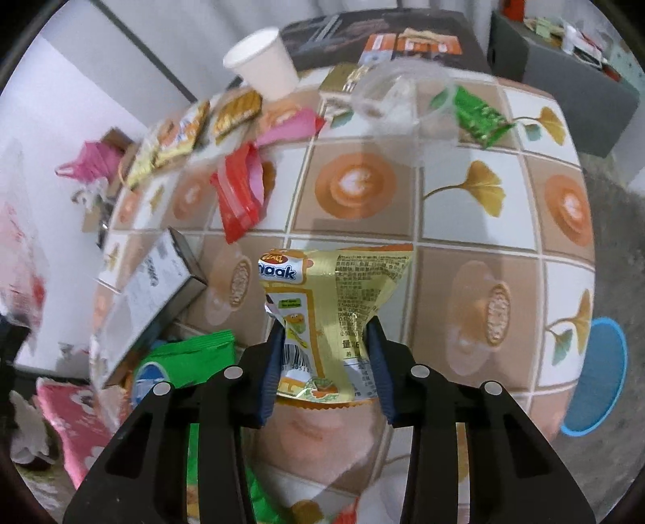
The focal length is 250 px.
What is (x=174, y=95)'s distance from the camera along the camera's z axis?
34.35 inches

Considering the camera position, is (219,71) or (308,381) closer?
(308,381)

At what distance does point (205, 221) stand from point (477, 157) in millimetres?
275

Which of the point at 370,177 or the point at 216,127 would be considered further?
the point at 216,127

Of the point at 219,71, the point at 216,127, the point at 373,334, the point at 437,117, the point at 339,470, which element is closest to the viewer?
the point at 373,334

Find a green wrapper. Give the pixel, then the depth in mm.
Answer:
(480, 117), 165 mm

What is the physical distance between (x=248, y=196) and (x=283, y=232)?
47mm

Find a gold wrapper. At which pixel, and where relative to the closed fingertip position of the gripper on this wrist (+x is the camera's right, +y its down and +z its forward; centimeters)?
(238, 111), offset (-11.7, -24.8, 14.1)

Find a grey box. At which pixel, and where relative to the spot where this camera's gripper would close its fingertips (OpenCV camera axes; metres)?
(157, 290), offset (-0.164, -0.015, 0.074)

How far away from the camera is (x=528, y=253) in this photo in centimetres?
14.5

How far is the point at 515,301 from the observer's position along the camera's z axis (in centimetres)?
14.2

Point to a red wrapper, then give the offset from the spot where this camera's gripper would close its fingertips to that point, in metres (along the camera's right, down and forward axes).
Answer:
(238,193), offset (-0.080, -0.105, 0.081)

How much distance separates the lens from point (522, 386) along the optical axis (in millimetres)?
125

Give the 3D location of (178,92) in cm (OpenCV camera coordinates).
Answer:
(-75.8, -91.7, 88.5)

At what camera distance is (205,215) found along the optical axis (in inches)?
9.61

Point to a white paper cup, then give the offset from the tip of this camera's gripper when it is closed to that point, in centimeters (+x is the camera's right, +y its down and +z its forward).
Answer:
(264,64), offset (-7.3, -28.0, 8.8)

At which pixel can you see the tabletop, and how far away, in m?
(455,225), 0.169 m

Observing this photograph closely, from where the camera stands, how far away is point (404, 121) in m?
0.199

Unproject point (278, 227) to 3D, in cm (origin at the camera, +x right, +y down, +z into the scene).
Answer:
(-4.0, -3.5, 20.9)

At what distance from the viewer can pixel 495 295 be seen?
0.488 ft

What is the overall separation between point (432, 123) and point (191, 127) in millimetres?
328

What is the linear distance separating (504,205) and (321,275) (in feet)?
0.546

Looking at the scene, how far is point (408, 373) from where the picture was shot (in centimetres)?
7.7
